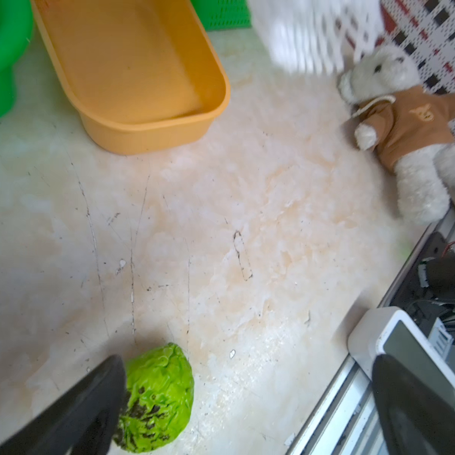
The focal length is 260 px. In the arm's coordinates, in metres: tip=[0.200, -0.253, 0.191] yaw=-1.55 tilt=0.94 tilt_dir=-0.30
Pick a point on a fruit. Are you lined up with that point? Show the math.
Fruit: pixel (155, 398)
Spot straight below the gripper: (182, 354)
Gap right in the picture ~ -0.020 m
Gap up in the picture ~ -0.025 m
Picture right, in the arm's axes = (cos(yaw), sin(yaw)) = (cos(-1.55), sin(-1.55)) = (0.021, -1.000)
Picture up, in the arm's axes = (-sin(yaw), cos(yaw)) = (1.000, 0.021)
Move = gap right * picture right + gap up * picture up = -0.020 * (0.021, -1.000) + (-0.025) * (1.000, 0.021) = (-0.025, 0.019) m
Goal = tip + move = (0.200, -0.253) + (-0.025, 0.019) = (0.175, -0.234) m
Distance to move = sqrt((-0.025)**2 + 0.019**2) = 0.031 m
Lined up (within 0.02 m)? 0.031 >= 0.02, so no
